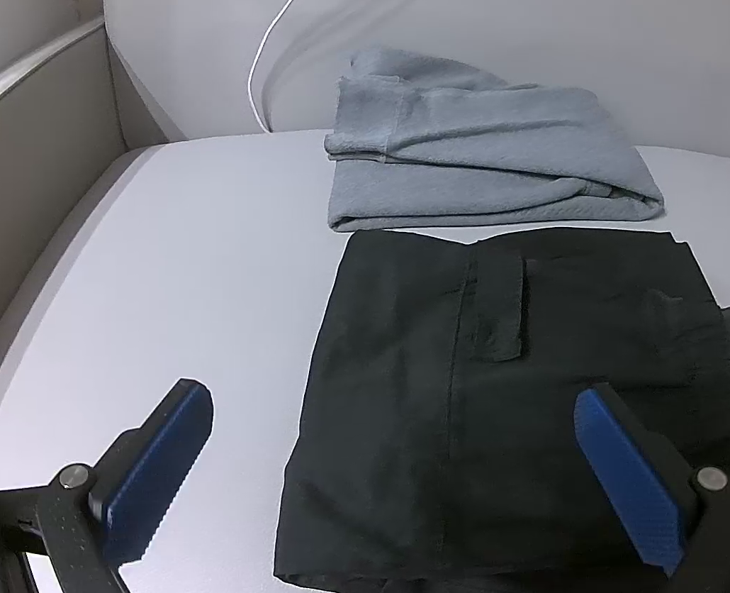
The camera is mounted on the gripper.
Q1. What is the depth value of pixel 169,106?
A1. It's roughly 56.6 cm from the lens.

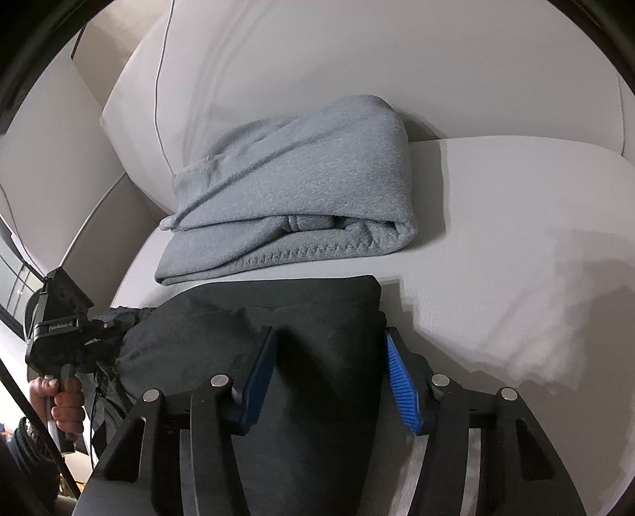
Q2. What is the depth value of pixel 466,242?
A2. It's roughly 14.3 cm from the lens.

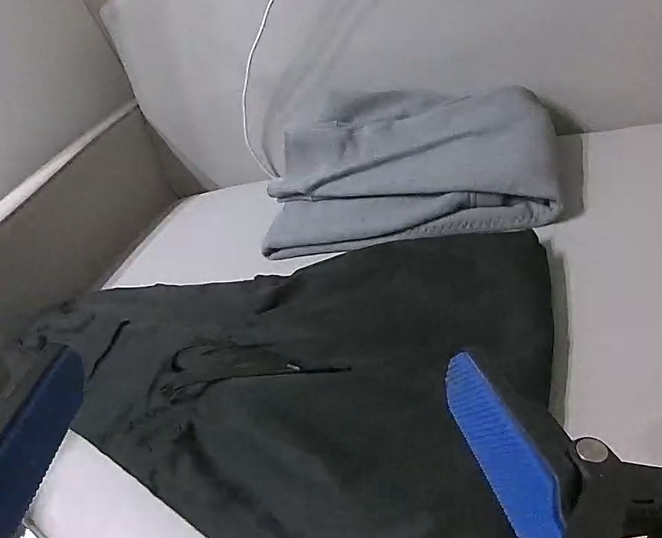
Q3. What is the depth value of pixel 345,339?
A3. It's roughly 35.1 cm from the lens.

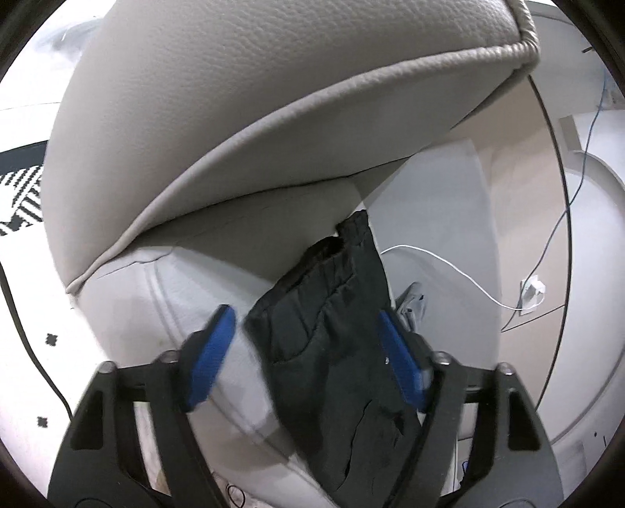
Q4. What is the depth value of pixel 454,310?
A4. It's roughly 77.3 cm from the lens.

